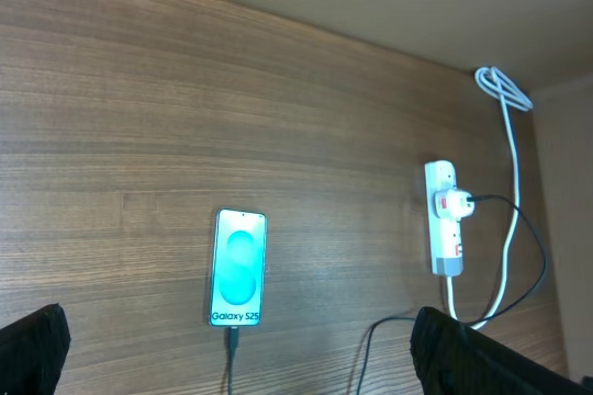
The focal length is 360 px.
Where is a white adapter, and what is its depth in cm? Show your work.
Location: (450, 207)
Edge pixels: (447, 162), (455, 275)
Size in pixels = √((455 − 447)² + (275 − 162)²) = 113 px
Real size ≈ 20.0 cm
Depth = focal length × real size / size in pixels = 360 × 20.0 / 113 = 63.7 cm
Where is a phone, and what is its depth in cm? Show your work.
Location: (241, 225)
Edge pixels: (235, 325), (242, 212)
Size in pixels = √((242 − 235)² + (325 − 212)²) = 113 px
Real size ≈ 14.2 cm
Depth = focal length × real size / size in pixels = 360 × 14.2 / 113 = 45.2 cm
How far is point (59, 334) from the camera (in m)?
0.09
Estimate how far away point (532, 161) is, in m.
0.83
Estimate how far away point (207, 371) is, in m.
0.43
